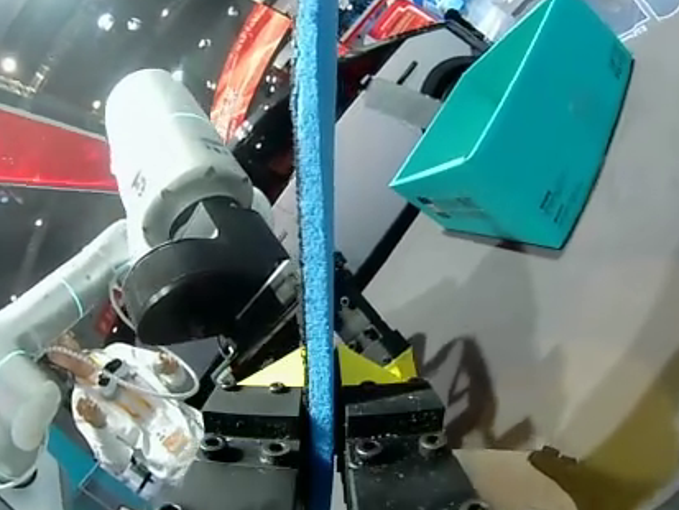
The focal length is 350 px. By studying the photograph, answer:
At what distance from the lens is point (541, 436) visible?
0.195 metres

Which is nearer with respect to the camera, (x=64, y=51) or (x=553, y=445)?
(x=553, y=445)

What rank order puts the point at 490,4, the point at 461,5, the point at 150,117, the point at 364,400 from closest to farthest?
1. the point at 364,400
2. the point at 150,117
3. the point at 490,4
4. the point at 461,5

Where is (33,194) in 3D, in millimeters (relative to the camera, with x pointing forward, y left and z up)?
(4330, 5381, 913)

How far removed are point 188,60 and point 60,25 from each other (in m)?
2.799

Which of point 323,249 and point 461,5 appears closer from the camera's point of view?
point 323,249

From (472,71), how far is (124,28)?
6303 millimetres

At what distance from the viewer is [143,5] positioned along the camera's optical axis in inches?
162.13

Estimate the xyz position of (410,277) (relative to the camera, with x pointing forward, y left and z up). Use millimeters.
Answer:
(674, -138, -44)

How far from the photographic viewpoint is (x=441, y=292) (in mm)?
514

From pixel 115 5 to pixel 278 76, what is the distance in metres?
3.442

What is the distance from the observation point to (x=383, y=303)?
2.373 feet

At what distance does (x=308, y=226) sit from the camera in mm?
75

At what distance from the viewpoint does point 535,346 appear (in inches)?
10.42

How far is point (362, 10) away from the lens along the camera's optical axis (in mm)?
6112

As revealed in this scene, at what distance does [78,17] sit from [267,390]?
251.79 inches

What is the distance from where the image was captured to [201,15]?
16.903ft

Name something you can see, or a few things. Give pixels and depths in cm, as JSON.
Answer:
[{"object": "teal box", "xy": [513, 132], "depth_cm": 28.0}]
